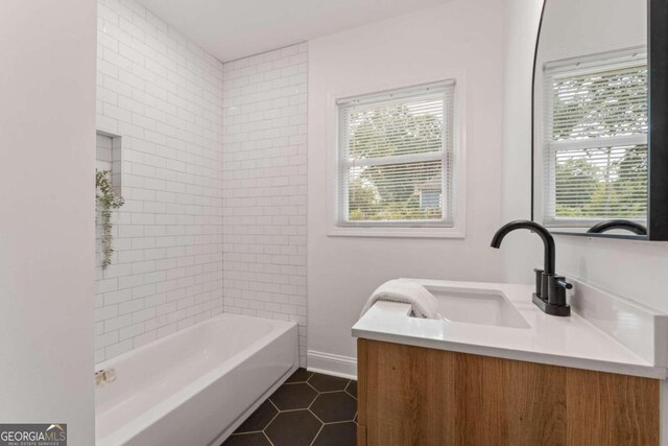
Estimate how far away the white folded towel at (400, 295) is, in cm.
105.4
